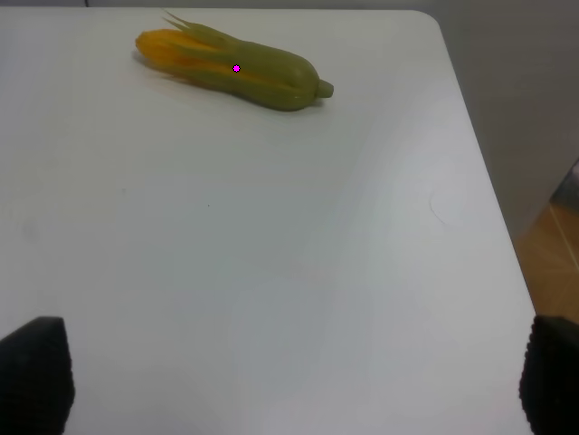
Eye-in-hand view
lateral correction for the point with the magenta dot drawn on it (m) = left by 0.04
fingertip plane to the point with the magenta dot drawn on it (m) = 0.44
